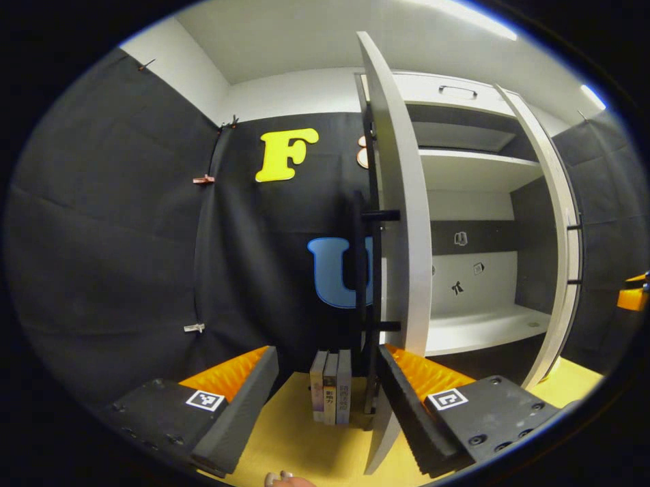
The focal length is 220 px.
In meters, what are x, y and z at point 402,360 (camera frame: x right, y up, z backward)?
(0.047, -0.080, -0.108)

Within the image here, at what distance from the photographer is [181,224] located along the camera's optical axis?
0.745 meters

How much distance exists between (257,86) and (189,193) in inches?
43.45

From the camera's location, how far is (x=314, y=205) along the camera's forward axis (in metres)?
0.945

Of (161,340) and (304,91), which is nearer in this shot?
(161,340)

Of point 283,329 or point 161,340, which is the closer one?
point 161,340

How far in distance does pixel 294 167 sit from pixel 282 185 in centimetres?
11.9

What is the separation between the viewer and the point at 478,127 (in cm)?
43.3

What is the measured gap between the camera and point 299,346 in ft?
2.851

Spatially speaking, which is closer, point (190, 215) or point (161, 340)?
point (161, 340)

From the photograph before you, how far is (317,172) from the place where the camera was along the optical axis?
97.0cm

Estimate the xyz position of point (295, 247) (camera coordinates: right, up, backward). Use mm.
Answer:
(-127, -18, -923)

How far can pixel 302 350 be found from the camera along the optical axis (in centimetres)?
86.7

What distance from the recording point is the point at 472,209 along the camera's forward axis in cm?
59.6

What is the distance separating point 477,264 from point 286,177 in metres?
0.885

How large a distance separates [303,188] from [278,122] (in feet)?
1.698

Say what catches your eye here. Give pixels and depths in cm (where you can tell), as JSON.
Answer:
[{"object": "white shelf", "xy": [484, 328], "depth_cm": 40.1}, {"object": "yellow wooden bench", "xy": [300, 440]}]

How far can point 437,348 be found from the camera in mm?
338
